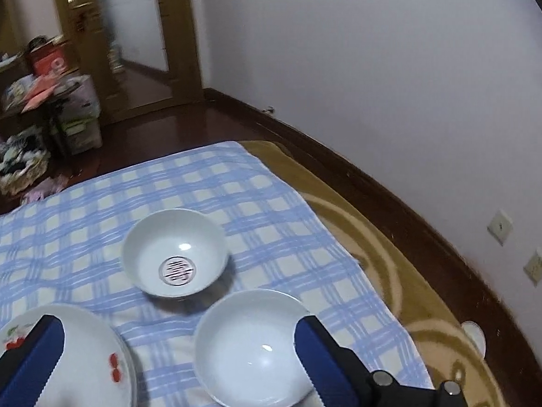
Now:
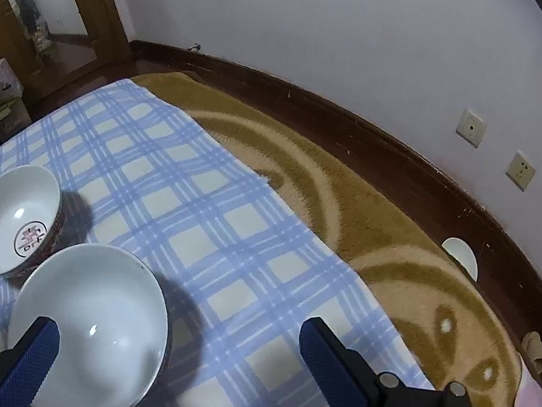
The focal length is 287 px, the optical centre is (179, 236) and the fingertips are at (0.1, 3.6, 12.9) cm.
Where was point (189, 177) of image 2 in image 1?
[308, 250]
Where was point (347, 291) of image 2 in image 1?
[402, 344]
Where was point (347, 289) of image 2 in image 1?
[402, 342]
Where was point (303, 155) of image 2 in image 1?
[380, 246]
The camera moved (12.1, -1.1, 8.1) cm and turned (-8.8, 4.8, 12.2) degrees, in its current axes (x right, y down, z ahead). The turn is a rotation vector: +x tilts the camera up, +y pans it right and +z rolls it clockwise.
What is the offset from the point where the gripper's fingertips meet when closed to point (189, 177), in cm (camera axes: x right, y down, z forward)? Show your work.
Same point in image 1: (308, 250)
Lens distortion: too large to triangulate
Depth by eye: about 27.0 cm
Right of the camera: about 0.9 cm
Down from the camera: about -5.7 cm
From the fingertips = (right, down, depth) - fingertips = (0.9, -5.7, 27.0) - (0.1, 3.6, 12.9) = (0.8, -9.3, 14.1) cm
Between the fingers? no
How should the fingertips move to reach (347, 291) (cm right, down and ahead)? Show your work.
Same point in image 1: (402, 344)
Lens distortion: too large to triangulate
Depth by eye: about 18.1 cm
Right of the camera: about 12.2 cm
Down from the camera: about 4.0 cm
From the fingertips = (right, down, depth) - fingertips = (12.2, 4.0, 18.1) - (0.1, 3.6, 12.9) = (12.1, 0.4, 5.2) cm
Between the fingers? no
